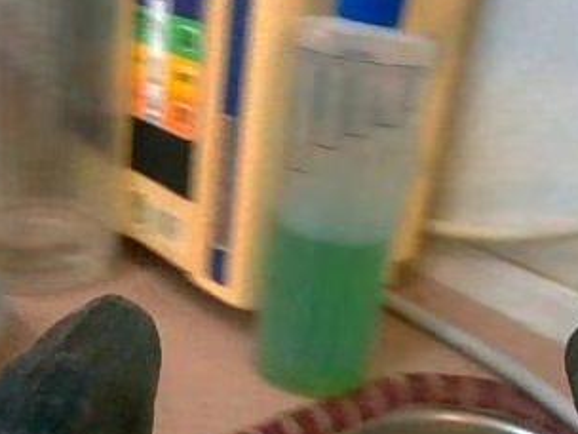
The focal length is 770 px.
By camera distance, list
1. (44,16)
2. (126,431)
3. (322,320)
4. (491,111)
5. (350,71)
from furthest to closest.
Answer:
(491,111), (44,16), (322,320), (350,71), (126,431)

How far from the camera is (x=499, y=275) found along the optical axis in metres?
0.478

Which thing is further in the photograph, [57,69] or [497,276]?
[497,276]

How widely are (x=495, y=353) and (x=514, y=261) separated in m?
0.079

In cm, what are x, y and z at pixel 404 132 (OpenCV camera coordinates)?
(4.9, -3.5, 33.0)

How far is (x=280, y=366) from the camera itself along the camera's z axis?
367 millimetres

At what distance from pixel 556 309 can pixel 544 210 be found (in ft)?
0.195

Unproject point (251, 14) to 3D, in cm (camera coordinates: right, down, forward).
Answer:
(-1.6, -9.0, 35.6)

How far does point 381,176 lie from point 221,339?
13.7cm

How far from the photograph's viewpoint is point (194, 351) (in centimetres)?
39.4

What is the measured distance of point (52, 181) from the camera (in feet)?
1.395

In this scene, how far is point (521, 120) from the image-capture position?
460 mm

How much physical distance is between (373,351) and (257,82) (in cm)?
15.6

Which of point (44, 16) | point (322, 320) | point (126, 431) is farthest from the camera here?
point (44, 16)

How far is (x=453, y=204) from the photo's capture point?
49.8 centimetres

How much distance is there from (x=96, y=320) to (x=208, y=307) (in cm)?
35.3

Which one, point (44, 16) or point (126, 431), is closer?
point (126, 431)

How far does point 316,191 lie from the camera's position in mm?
333

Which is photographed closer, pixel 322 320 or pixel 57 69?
pixel 322 320

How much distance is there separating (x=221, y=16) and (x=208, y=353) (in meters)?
0.166

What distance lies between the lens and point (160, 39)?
1.348 ft

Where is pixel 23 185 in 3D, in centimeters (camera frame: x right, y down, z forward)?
(-14.4, -1.6, 42.4)

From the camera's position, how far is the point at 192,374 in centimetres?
37.4
